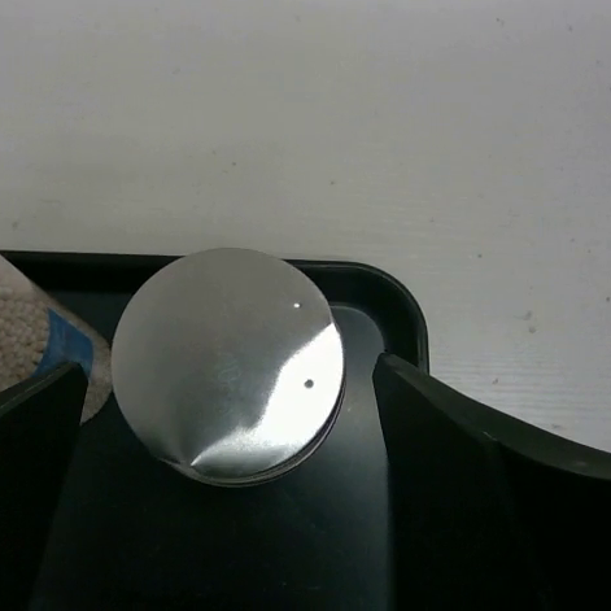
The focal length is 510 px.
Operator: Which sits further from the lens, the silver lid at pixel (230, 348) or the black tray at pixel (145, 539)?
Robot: the black tray
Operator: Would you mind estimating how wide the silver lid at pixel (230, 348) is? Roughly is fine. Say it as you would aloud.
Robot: fifty-four millimetres
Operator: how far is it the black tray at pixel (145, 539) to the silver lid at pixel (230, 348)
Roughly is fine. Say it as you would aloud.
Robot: one hundred seventy millimetres
